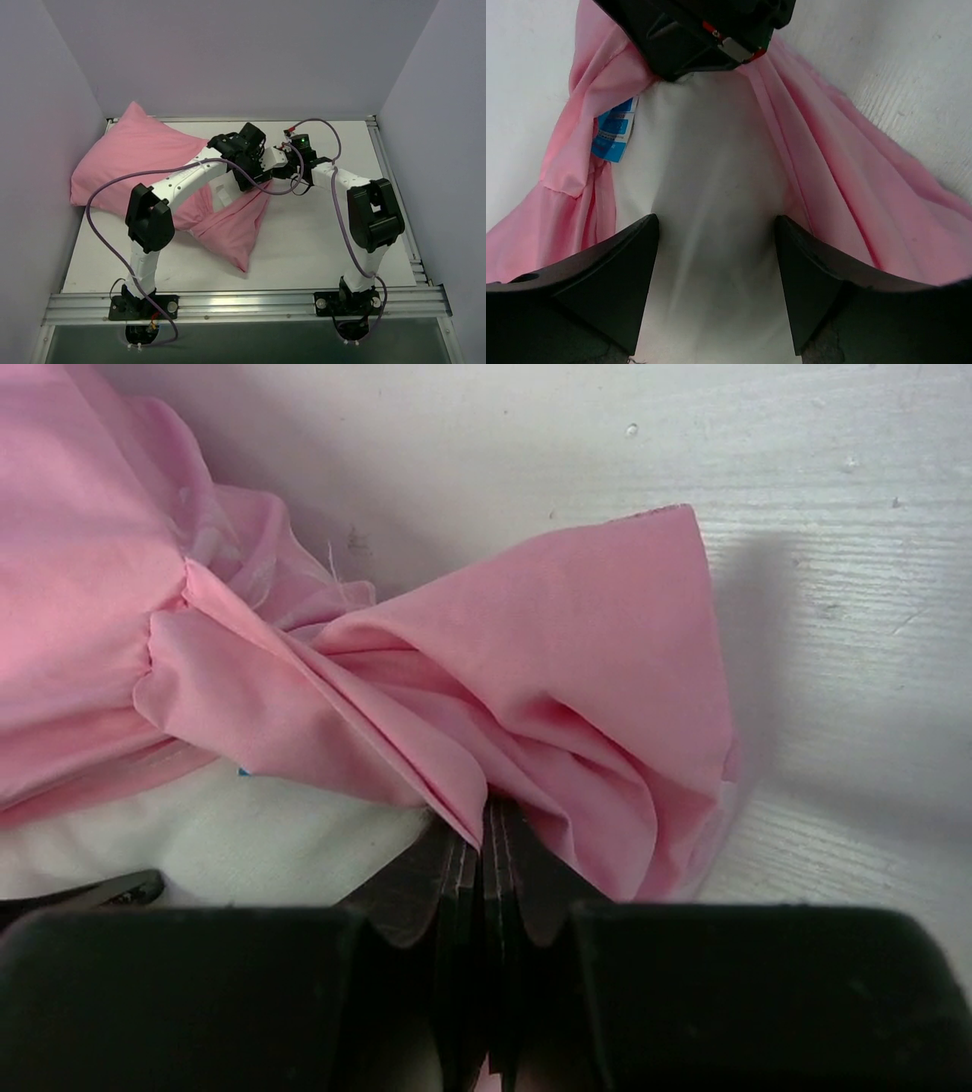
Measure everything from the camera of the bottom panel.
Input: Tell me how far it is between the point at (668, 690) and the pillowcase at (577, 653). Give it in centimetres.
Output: 2.9 centimetres
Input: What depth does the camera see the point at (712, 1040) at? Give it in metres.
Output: 0.029 metres
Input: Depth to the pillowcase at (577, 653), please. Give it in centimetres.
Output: 13.8 centimetres
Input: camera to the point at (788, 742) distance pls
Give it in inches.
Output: 6.7 inches
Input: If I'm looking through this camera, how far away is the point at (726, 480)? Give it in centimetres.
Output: 17.0 centimetres
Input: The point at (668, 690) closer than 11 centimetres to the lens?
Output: No
